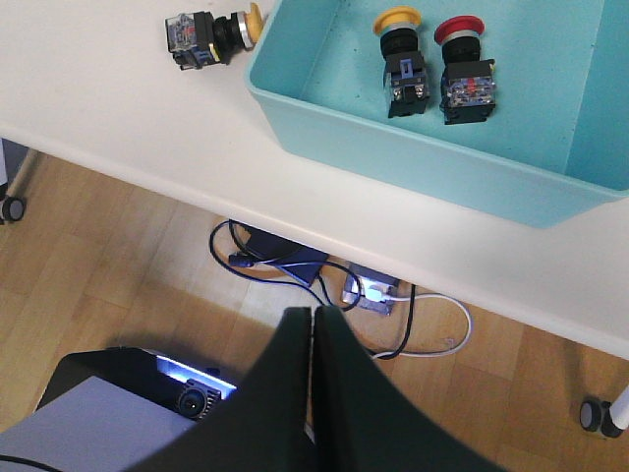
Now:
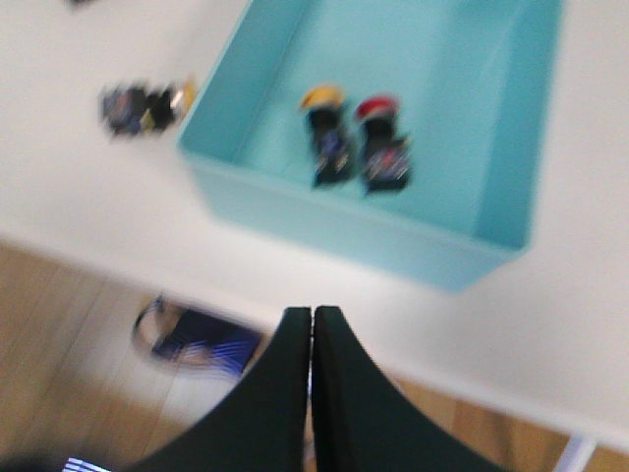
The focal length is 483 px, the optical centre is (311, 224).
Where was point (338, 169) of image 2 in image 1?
[415, 100]
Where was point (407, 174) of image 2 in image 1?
[492, 102]
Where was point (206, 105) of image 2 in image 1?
[275, 36]
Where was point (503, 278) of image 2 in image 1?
[593, 218]
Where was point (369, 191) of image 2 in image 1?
[449, 121]
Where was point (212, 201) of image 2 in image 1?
[282, 137]
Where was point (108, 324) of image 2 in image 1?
[186, 238]
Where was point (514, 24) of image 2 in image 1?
out of view
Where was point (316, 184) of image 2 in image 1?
[391, 115]
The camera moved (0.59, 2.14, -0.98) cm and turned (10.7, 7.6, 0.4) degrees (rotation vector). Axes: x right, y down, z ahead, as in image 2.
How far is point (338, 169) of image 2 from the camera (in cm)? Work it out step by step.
Same point in image 1: (415, 100)
Lens distortion: small
With the camera's turn undone = (415, 100) rotated by (-10.7, -7.6, -0.4) degrees = (347, 194)
Disparity in y = 194 − 169 = 25 px
Pixels from centre = 194 − 224 = -30 px
Depth = (focal length × move down − pixels from centre × move ahead) ÷ disparity = (483 × 2.14 − (-30) × (-0.98)) ÷ 25 = (1033.62 − 29.4) ÷ 25 = 1004.22 ÷ 25 = 40.2 cm
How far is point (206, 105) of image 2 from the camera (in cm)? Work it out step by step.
Same point in image 1: (275, 36)
Lens distortion: small
With the camera's turn undone = (275, 36) rotated by (-10.7, -7.6, -0.4) degrees = (212, 132)
Disparity in y = 132 − 105 = 27 px
Pixels from centre = 132 − 224 = -92 px
Depth = (focal length × move down − pixels from centre × move ahead) ÷ disparity = (483 × 2.14 − (-92) × (-0.98)) ÷ 27 = (1033.62 − 90.16) ÷ 27 = 943.46 ÷ 27 = 34.9 cm
